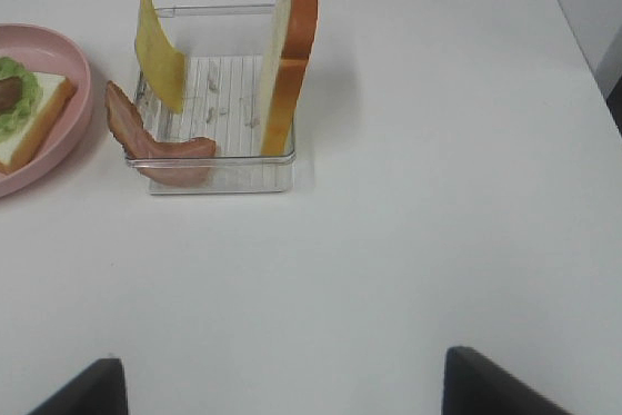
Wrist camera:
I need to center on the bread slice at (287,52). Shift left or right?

right

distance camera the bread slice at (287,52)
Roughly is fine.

15 inches

